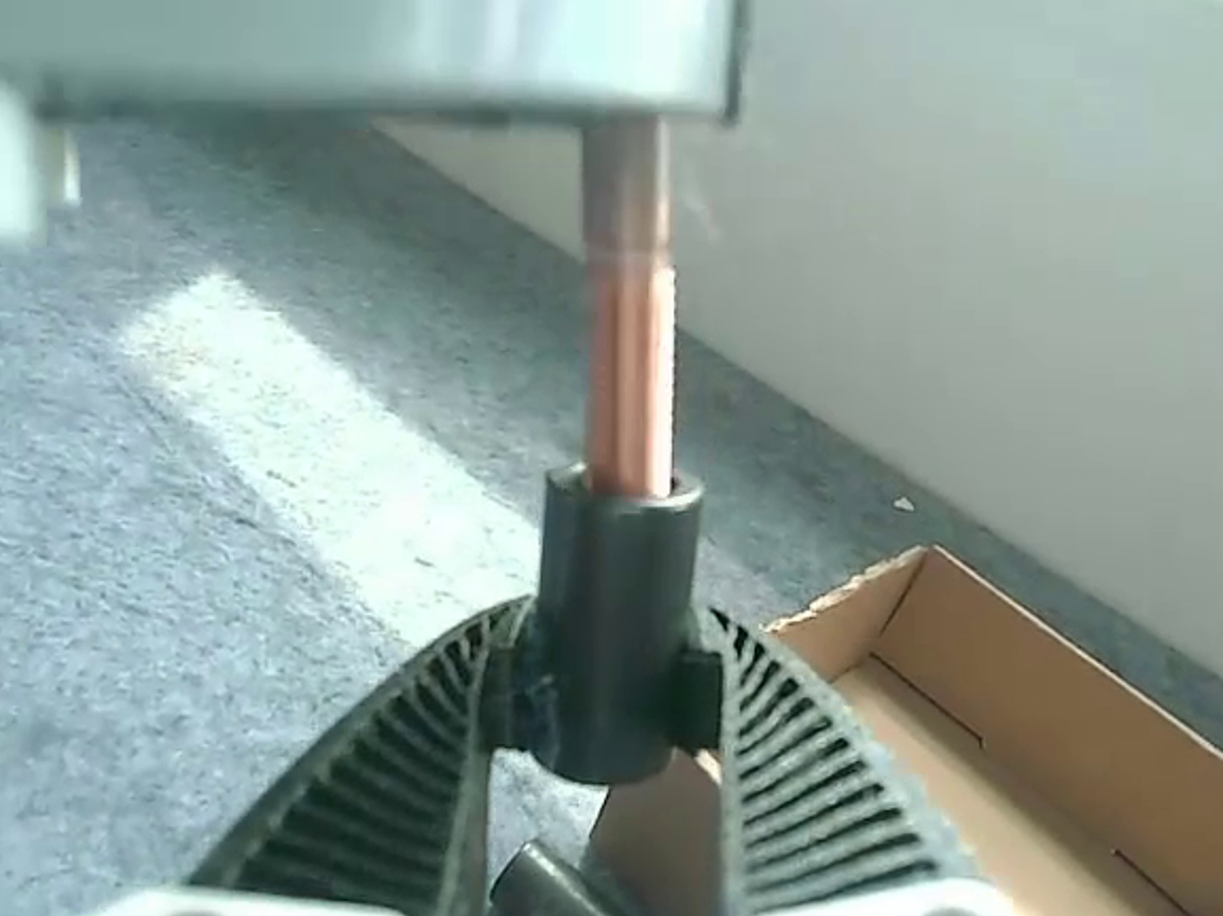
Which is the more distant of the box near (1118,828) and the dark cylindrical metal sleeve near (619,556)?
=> the box
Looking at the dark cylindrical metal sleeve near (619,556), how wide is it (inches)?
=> 0.7 in
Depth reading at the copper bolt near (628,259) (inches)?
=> 4.1 in
